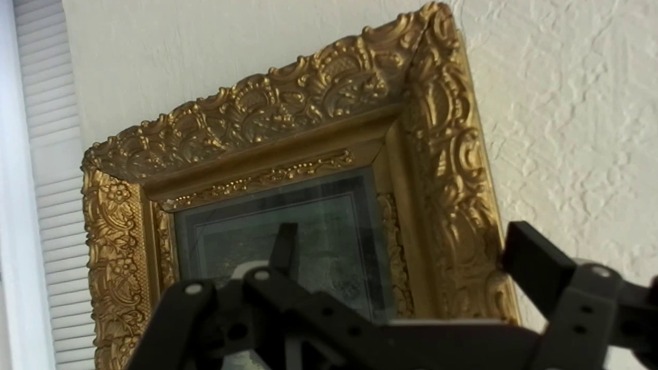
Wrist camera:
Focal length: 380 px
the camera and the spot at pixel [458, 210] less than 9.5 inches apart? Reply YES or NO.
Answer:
YES
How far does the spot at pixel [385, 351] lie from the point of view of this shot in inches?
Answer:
3.0 inches
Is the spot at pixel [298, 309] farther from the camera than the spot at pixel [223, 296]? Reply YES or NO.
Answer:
NO
